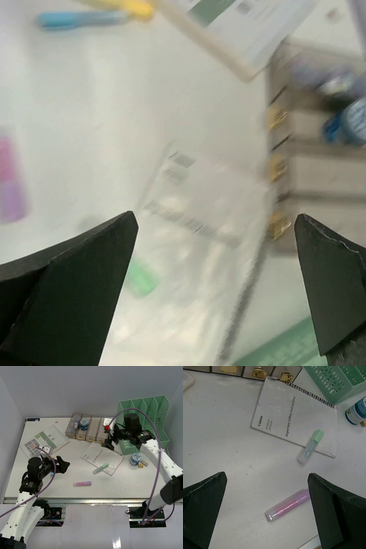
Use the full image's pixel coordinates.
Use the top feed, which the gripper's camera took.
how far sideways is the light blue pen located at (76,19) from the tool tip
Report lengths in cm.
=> Left 20.9 cm
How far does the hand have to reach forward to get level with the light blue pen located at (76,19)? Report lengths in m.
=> Approximately 0.360 m
